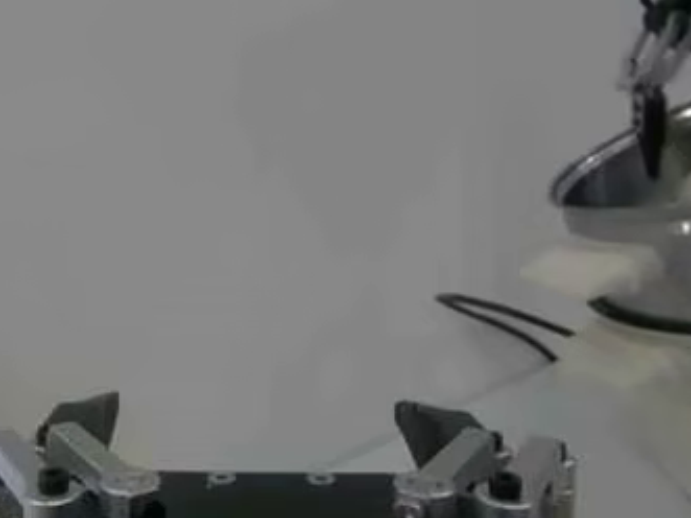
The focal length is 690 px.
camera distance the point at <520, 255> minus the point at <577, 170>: 19.1 cm
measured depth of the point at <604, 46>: 73.2 cm
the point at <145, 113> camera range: 61.7 cm
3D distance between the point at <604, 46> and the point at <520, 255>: 22.2 cm
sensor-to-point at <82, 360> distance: 62.4 cm
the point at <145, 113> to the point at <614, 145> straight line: 39.5 cm
